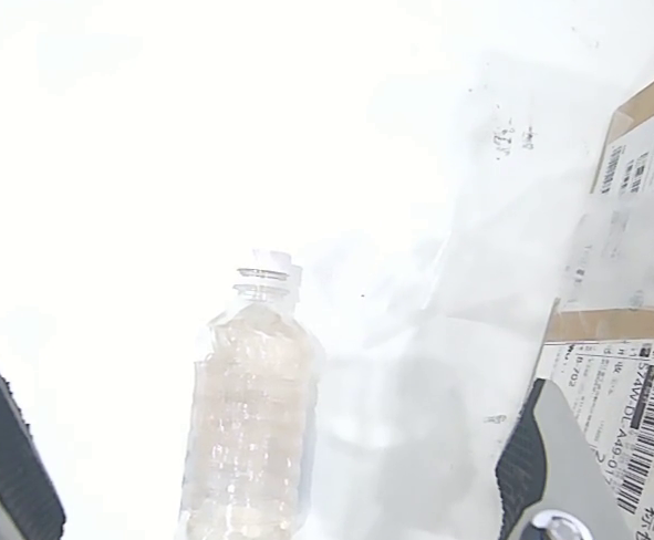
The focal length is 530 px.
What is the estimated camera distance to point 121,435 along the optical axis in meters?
0.312

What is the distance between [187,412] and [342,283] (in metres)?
0.125

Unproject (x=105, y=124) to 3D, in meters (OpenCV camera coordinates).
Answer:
(-0.137, -0.090, 0.330)

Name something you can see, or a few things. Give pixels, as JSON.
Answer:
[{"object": "clear plastic bottle", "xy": [246, 456]}]

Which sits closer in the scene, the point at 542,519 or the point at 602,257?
the point at 542,519

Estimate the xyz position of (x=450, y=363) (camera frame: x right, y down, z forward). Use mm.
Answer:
(75, 57, 327)

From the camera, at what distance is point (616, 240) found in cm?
29.0

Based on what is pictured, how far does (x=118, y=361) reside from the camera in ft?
1.039

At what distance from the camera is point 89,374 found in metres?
0.315

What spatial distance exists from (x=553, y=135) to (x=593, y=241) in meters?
0.070

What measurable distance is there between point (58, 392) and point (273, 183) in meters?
0.190

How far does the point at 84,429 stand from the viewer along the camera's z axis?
31.1 cm

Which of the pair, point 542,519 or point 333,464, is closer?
point 542,519

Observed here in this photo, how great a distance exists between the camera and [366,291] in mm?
328

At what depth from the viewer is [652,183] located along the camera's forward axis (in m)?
0.274

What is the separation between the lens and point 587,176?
340mm

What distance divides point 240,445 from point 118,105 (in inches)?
8.85
